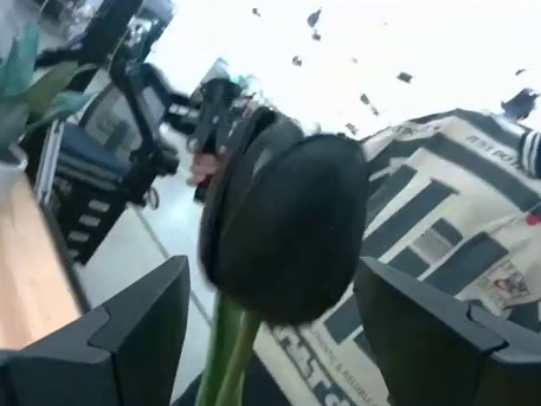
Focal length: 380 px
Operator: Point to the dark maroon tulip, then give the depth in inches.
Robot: [285, 231], 4.1 in
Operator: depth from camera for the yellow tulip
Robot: Not in this picture
